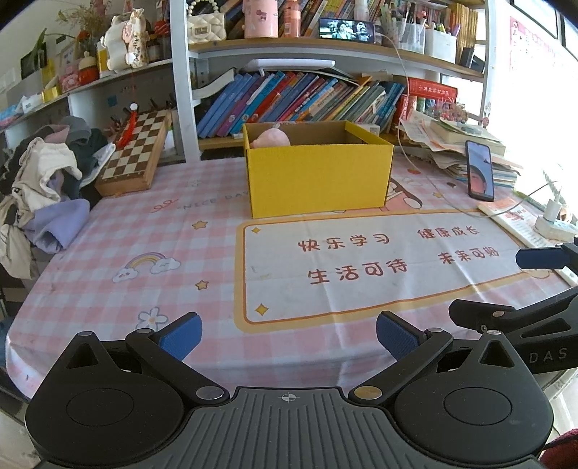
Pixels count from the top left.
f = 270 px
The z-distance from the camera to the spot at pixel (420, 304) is 28 centimeters.
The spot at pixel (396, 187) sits 54 centimeters from the camera.
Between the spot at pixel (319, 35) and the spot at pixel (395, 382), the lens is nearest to the spot at pixel (395, 382).
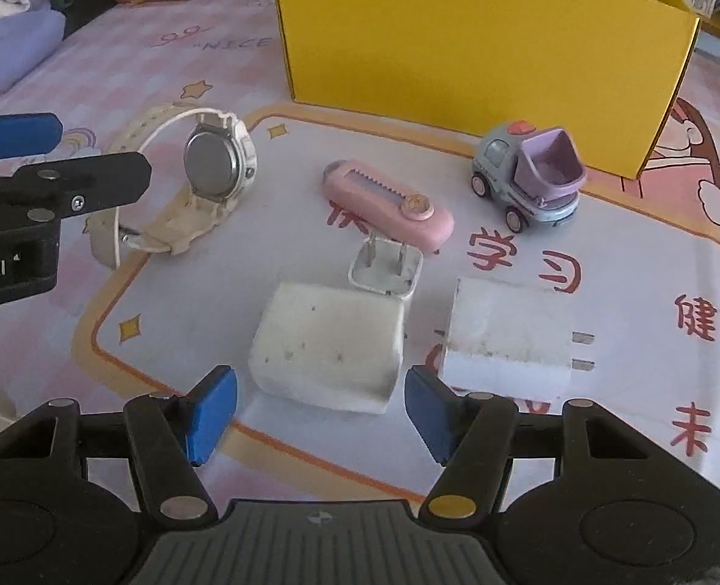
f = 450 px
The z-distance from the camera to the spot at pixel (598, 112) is 22 centimeters.
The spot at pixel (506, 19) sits 19 centimeters from the camera.
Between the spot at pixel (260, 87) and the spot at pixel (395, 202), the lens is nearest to the spot at pixel (395, 202).
